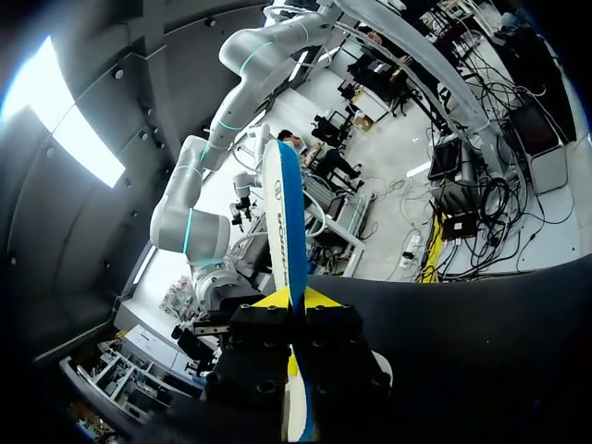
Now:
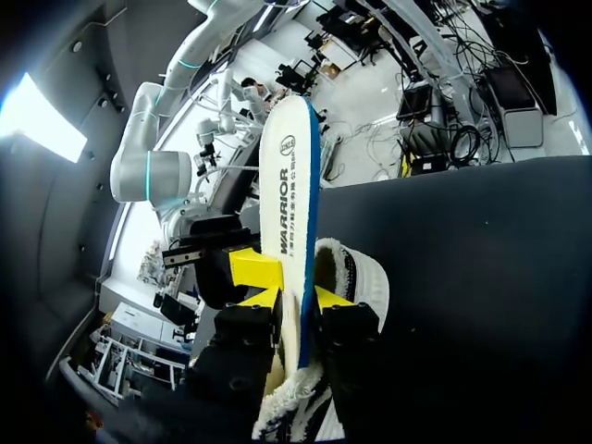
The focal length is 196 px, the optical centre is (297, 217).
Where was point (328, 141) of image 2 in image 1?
[363, 198]
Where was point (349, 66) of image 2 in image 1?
[381, 117]
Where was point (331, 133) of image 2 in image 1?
[366, 190]
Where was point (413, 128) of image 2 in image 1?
[444, 188]
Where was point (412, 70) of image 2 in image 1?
[441, 124]
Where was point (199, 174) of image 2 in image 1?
[234, 223]
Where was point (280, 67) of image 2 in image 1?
[316, 118]
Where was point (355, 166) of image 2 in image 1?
[388, 226]
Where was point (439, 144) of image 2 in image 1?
[470, 202]
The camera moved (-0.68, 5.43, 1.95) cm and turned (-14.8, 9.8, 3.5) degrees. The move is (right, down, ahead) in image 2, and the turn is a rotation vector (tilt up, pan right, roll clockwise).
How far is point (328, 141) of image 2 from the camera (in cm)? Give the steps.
In image 1: (363, 198)
Lens distortion: small
Corrected for the turn = (363, 198) rotated by (14.8, -9.8, -3.5) degrees = (327, 143)
Parallax in y = 143 - 141 = 2 px, too small to triangulate
Estimated depth ≈ 187.9 cm
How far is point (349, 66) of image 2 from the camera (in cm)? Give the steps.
In image 1: (381, 117)
Lens distortion: too large to triangulate
Estimated depth ≈ 288.5 cm
